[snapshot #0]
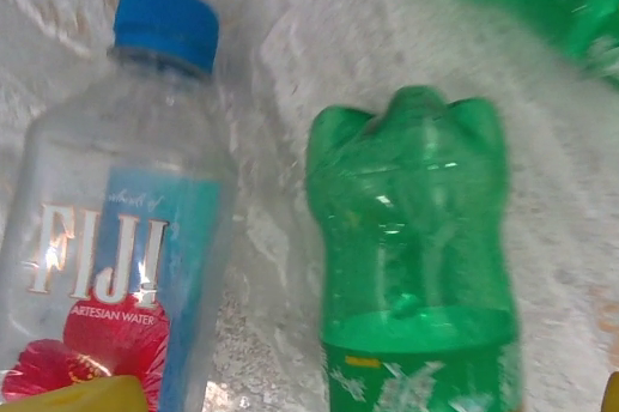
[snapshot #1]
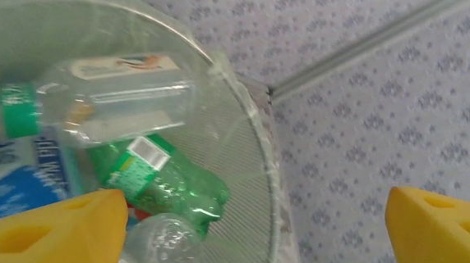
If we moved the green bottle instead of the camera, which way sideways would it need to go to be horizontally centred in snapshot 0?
left
